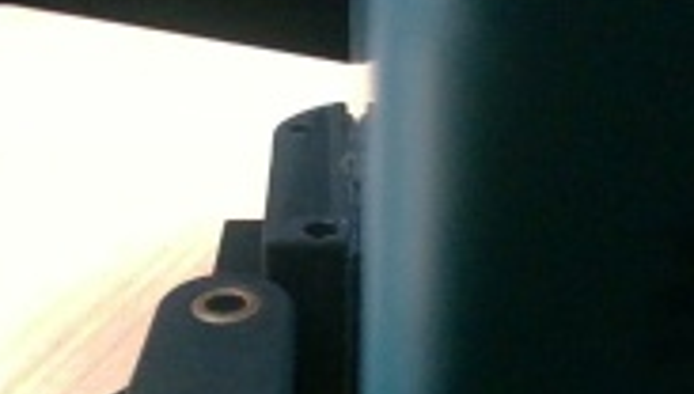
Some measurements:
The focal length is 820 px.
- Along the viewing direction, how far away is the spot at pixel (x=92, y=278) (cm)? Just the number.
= 31.4
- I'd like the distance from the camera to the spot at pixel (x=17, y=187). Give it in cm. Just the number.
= 37.3
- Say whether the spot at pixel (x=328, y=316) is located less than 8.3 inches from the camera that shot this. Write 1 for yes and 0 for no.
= 1
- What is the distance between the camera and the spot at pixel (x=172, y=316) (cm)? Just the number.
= 7.8
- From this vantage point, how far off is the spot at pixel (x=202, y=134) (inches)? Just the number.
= 16.6
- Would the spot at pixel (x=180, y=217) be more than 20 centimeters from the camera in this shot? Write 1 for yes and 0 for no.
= 1
